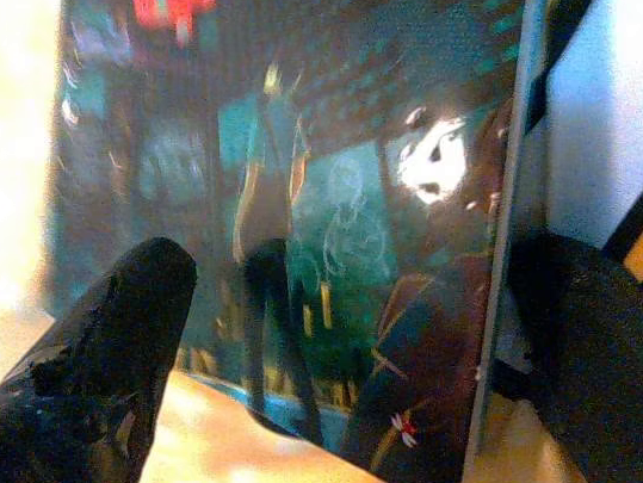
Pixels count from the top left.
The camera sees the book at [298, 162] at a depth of 0.100 metres.
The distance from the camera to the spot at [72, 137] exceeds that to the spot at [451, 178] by 0.069 metres.
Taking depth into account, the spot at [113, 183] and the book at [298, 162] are 0.068 metres apart.
